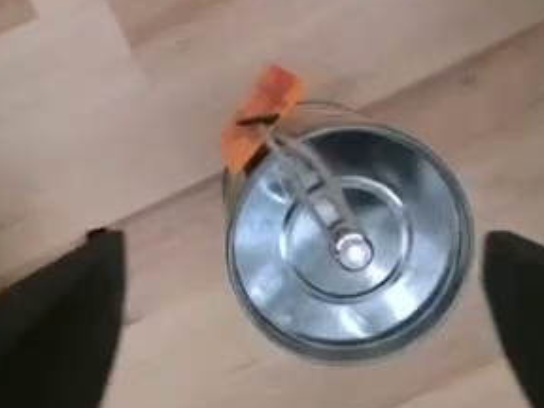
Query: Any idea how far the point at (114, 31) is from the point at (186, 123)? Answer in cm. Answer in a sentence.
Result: The real-world distance between the point at (114, 31) and the point at (186, 123) is approximately 4.9 cm.
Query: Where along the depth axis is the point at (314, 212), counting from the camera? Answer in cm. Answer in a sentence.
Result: Measured from the camera, the point at (314, 212) is 18.3 cm away.
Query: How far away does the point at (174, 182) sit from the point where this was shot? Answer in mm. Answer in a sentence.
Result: The point at (174, 182) appears at a camera distance of 269 mm.
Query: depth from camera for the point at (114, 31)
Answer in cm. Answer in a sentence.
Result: From the viewpoint of this photo, the point at (114, 31) is 25.2 cm away.
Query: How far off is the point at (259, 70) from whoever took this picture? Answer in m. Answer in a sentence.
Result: The distance from the camera to the point at (259, 70) is 0.260 m.
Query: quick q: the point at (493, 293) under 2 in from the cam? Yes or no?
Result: no
